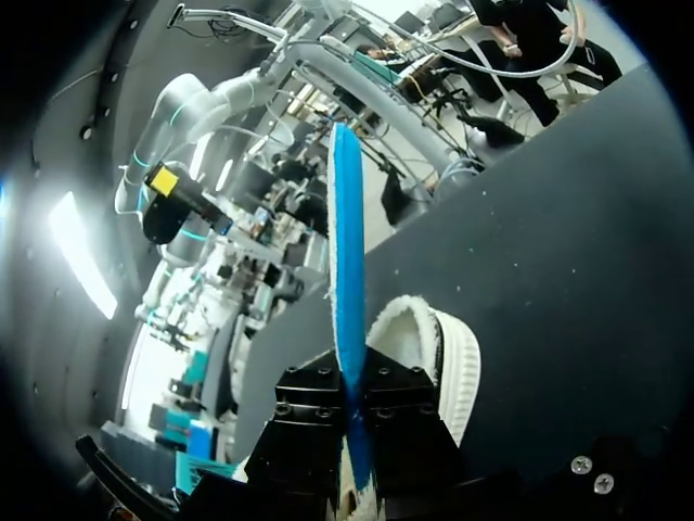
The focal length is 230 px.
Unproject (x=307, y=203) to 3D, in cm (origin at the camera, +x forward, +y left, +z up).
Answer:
(206.9, 42.9, 59.4)

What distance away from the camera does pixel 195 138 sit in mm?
390

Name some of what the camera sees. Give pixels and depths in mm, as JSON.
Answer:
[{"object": "insole", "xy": [348, 271], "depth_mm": 77}]

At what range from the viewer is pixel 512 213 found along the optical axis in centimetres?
15.7

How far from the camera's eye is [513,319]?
125 mm

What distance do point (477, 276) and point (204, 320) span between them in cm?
430.1

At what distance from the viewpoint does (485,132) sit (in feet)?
2.441

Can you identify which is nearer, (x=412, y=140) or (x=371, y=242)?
(x=412, y=140)

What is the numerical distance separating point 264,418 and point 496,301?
1.396 feet

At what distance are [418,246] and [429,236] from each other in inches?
0.70

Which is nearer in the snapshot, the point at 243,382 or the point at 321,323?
the point at 321,323

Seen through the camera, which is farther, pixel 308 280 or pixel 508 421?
pixel 308 280

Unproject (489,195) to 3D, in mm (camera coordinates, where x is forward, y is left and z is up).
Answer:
(186, -132, 68)

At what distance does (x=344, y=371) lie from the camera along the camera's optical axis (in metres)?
0.081

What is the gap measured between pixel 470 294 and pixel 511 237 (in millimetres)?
59

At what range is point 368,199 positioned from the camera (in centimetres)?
228.6

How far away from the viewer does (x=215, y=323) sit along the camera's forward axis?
3493 millimetres

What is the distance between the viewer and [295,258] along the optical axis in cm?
197.9
